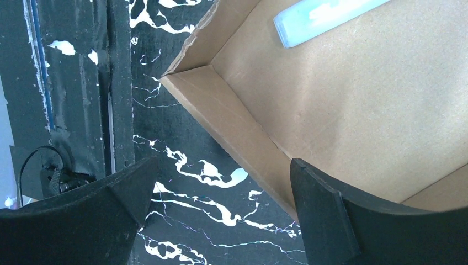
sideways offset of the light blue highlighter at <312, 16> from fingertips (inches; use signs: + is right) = 2
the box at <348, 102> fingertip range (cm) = 10
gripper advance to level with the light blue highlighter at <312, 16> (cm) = 7
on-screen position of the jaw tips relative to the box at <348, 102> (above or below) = below
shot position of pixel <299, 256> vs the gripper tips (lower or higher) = lower
